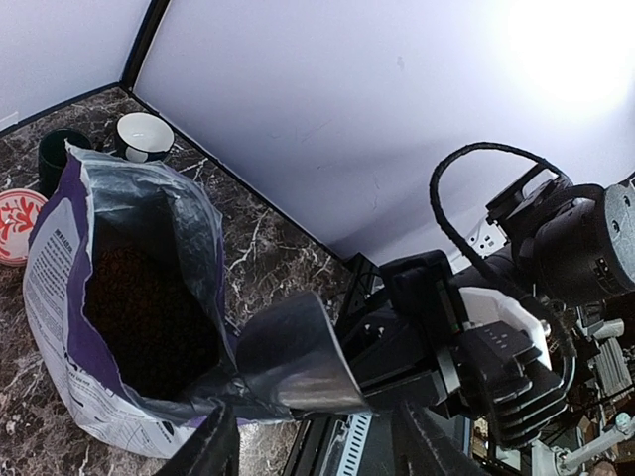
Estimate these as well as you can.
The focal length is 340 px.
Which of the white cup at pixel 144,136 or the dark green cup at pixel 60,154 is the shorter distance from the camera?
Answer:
The dark green cup.
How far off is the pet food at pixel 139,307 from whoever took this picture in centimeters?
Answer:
29.1 centimetres.
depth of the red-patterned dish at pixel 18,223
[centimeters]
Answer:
35.6 centimetres.
